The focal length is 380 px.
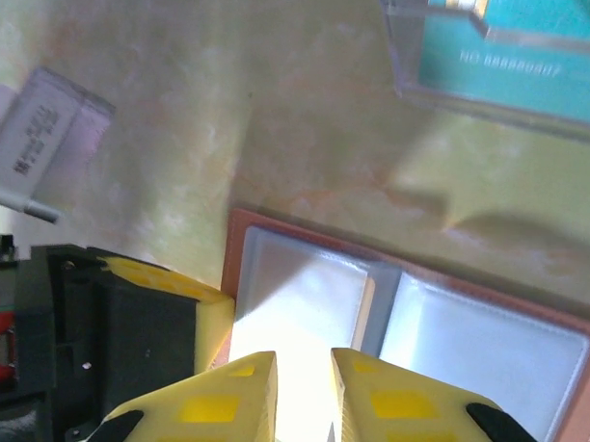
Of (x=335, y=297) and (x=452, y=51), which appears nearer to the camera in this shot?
(x=452, y=51)

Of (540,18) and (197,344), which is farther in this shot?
(197,344)

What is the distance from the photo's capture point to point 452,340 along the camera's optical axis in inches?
5.17

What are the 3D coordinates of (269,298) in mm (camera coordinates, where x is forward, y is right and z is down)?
(169, -11, 35)

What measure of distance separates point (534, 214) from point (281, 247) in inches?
3.74

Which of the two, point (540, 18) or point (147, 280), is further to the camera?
point (147, 280)

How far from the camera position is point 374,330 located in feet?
0.477

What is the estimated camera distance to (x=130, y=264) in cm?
16.8

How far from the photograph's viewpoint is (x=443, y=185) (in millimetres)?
138

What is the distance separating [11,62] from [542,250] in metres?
0.335

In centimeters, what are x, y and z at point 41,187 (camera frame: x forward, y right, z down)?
(11.2, -7.6, -1.0)

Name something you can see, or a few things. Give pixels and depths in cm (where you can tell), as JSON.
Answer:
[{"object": "teal card", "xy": [525, 39], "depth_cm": 10.1}, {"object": "small grey-white block", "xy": [43, 134], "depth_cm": 11.1}, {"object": "clear tray", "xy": [410, 57]}]

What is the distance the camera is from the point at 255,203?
0.588 ft

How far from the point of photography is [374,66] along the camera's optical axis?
0.472ft

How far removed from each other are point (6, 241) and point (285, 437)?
0.158 m

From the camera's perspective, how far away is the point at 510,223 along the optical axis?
0.130 metres

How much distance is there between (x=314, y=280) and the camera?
0.156 metres

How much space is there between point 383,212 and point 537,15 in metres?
0.079
